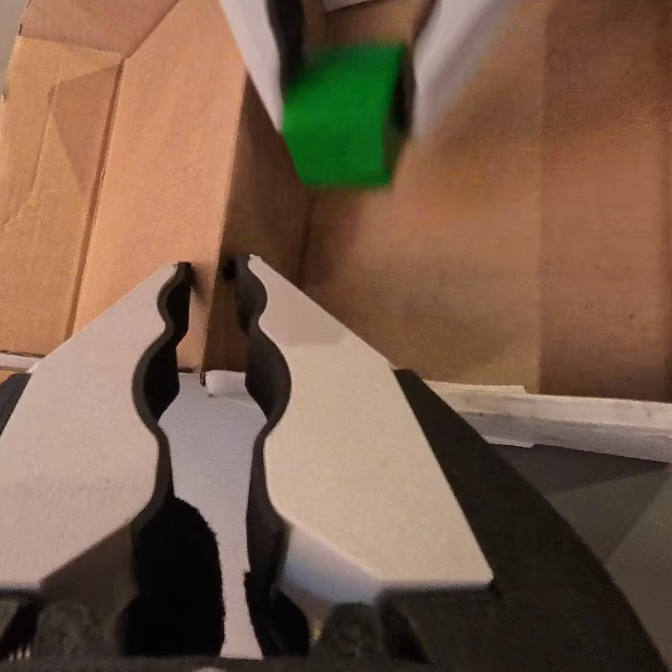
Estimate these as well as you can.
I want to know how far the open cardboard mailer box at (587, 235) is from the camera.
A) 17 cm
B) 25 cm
A
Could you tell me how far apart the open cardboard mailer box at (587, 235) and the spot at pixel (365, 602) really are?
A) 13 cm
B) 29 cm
A
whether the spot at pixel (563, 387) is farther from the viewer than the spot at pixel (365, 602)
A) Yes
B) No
A
